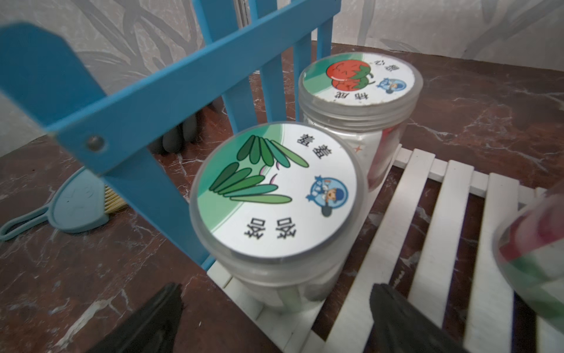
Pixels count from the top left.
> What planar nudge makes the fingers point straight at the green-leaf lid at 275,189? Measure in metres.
Needs 0.001 m left and 0.043 m up to point at the green-leaf lid at 275,189.
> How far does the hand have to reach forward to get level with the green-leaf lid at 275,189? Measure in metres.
0.016 m.
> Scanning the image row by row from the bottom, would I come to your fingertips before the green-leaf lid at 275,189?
Yes.
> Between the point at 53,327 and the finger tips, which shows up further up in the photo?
The finger tips are further up in the photo.
